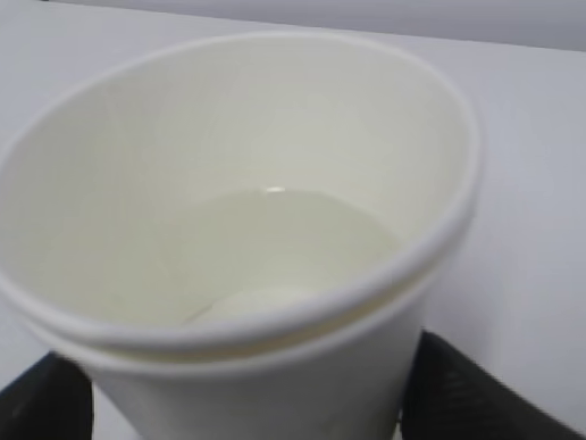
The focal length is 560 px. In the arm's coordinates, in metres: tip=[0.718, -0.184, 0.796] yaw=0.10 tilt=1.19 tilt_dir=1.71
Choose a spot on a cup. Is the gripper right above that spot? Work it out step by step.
Cup: at (224, 226)
Where the gripper would land: (257, 433)
Error right in the image ≈ -0.004 m
Error up in the image ≈ 0.036 m
Image right, in the arm's axes = (cos(yaw), sin(yaw)) = (cos(0.10), sin(0.10)) = (0.995, 0.100)
Image up, in the arm's axes = (-sin(yaw), cos(yaw)) = (-0.100, 0.995)
Move = error right × image right + error up × image up = -0.004 × (0.995, 0.100) + 0.036 × (-0.100, 0.995) = (-0.008, 0.035) m
Goal = tip + move = (0.718, -0.184) + (-0.008, 0.035) = (0.710, -0.149) m
Distance to move = √((-0.008)² + 0.035²) = 0.036 m
Lined up (within 0.02 m)? 0.036 ≥ 0.02, so no
